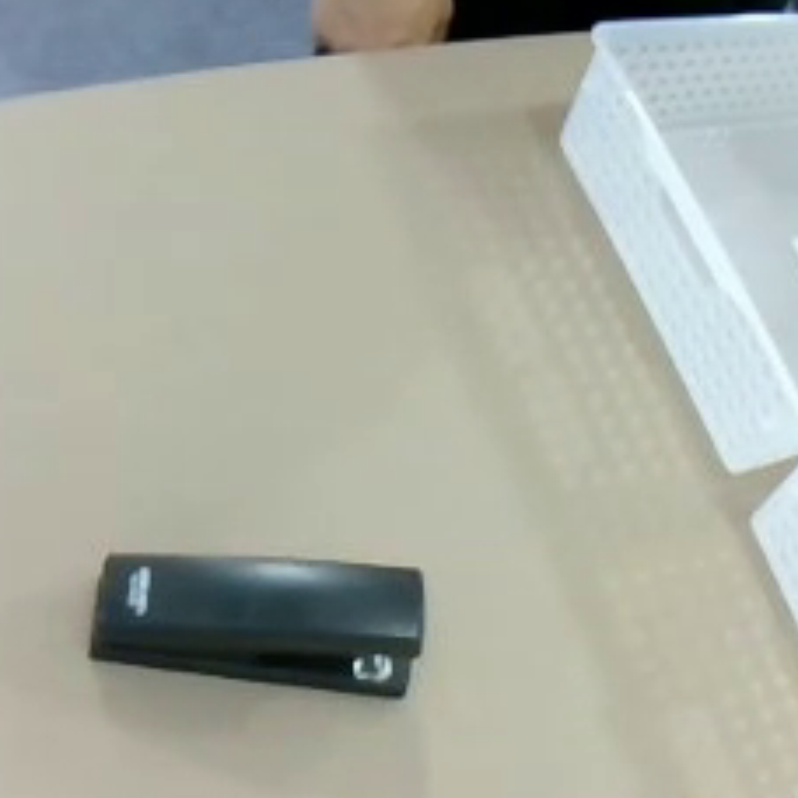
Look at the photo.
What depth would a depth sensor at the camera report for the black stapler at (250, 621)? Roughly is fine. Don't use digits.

Four hundred twenty-six millimetres

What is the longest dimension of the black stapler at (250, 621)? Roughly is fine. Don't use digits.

One hundred eleven millimetres

